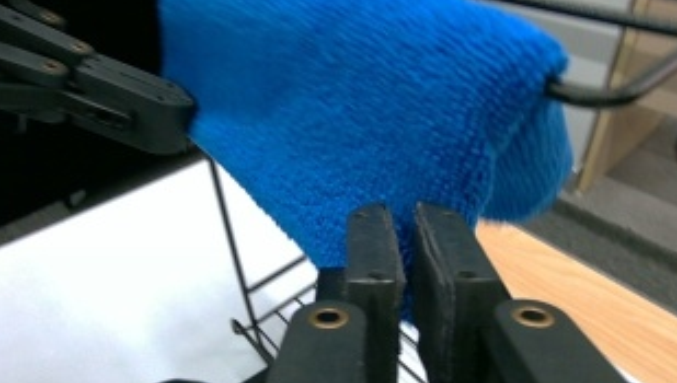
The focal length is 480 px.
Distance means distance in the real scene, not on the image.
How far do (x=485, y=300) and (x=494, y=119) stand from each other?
0.175 ft

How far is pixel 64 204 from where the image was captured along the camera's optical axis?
147.0 cm

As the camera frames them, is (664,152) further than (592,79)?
Yes

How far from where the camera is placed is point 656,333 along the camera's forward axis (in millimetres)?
366

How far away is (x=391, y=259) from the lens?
0.080 metres

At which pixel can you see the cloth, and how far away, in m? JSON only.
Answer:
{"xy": [366, 88], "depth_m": 0.131}

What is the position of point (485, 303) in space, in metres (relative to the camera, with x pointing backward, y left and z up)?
(-0.073, -0.023, -0.018)

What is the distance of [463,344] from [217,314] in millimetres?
345

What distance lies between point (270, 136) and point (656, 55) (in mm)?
1311

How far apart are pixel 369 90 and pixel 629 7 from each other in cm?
127.5

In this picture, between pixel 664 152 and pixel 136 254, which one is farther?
pixel 664 152

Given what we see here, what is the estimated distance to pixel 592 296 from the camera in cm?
40.0

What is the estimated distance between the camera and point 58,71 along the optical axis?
0.174 metres

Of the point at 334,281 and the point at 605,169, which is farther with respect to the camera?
the point at 605,169

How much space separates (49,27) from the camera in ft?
0.653

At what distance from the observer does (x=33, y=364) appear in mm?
360

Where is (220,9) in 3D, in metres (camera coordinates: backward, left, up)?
(-0.161, 0.039, 0.060)

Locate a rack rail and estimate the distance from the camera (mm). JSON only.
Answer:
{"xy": [662, 68], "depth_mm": 96}

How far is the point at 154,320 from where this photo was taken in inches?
15.28
